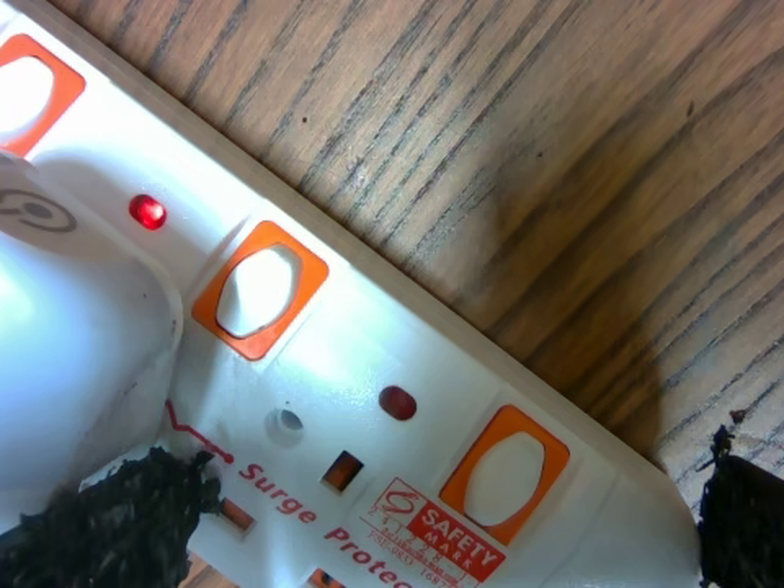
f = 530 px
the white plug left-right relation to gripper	left
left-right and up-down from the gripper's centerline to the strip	19 mm left; 15 mm up
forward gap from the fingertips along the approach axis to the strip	7 mm
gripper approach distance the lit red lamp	18 mm
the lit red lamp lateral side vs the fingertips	left
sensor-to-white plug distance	64 mm
